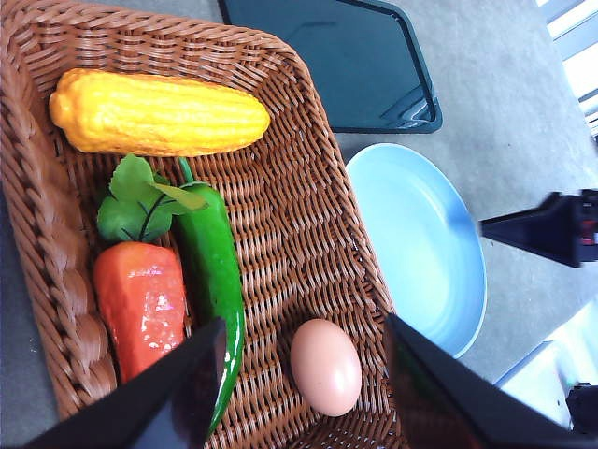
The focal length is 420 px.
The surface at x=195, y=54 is 1.8in above the work surface.
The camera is 10.3in above the work surface.
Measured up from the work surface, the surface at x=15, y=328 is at 0.0in.
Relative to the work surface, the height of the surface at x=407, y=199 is 0.0in.
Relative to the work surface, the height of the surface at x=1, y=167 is 2.4in.
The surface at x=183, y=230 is 1.3in above the work surface.
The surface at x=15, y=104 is 2.5in above the work surface.
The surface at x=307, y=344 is 1.5in above the work surface.
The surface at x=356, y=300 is 1.8in above the work surface.
